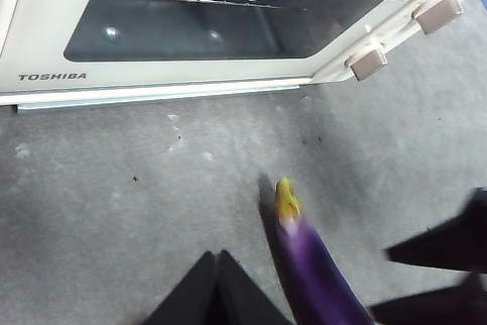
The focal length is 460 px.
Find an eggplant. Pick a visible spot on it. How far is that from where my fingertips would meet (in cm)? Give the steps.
Where the fingertips would meet: at (221, 263), depth ≈ 12.3 cm
Eggplant: at (327, 309), depth ≈ 34.9 cm
Ahead = object depth - fingertip depth = 34.9 - 12.3 = 22.6 cm
Right of the fingertips ≈ 8.2 cm
Down from the fingertips ≈ 8.9 cm
Straight-line distance = sqrt(ahead^2 + right^2 + down^2) = sqrt(22.6^2 + 8.2^2 + 8.9^2) = 25.6 cm
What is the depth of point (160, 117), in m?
0.380
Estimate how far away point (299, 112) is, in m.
0.478
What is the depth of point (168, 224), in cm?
34.2
